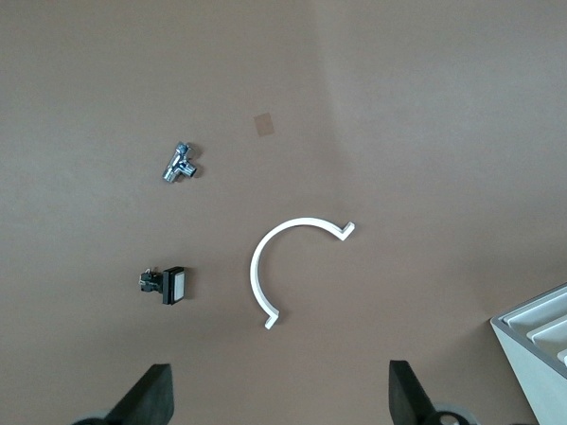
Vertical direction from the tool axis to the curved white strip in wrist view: up
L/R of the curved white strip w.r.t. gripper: right
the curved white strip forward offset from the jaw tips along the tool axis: 36 cm
